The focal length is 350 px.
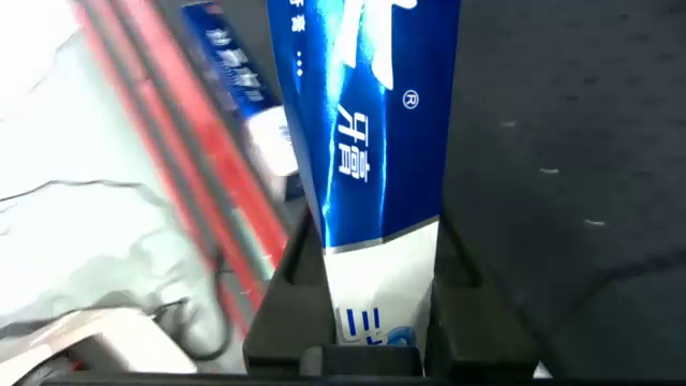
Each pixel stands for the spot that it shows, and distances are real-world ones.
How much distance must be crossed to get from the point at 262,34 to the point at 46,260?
1.111m

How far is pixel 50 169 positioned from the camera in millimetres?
1207

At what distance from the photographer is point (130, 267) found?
111.6 cm

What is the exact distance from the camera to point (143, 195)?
3.959 feet

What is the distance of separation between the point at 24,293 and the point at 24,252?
0.129 metres

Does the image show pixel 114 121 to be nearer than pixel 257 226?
No

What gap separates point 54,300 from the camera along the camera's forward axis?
106.3cm

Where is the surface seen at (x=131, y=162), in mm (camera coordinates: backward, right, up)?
(-1239, -720, 115)

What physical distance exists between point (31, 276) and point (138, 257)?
0.303 m

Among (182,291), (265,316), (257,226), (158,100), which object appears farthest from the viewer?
(182,291)

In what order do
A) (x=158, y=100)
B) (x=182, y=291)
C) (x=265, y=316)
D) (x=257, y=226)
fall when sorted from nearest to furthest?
(x=265, y=316) → (x=257, y=226) → (x=158, y=100) → (x=182, y=291)

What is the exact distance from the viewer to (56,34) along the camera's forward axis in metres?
1.378

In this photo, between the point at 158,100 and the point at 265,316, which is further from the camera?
the point at 158,100

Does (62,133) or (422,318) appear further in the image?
(62,133)

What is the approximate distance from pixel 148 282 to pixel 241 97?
0.979 m

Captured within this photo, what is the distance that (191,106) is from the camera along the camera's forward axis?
1.301 ft

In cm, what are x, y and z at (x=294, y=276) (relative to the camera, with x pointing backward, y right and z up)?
(-8.9, -1.1, -2.0)

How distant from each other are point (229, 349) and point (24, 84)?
1198 mm

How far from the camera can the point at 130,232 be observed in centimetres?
115.9

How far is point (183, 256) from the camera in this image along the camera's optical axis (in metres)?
1.140

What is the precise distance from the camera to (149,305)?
1075 mm

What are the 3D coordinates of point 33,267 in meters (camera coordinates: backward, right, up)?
(-1.096, -0.931, -0.220)

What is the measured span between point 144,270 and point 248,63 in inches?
38.67
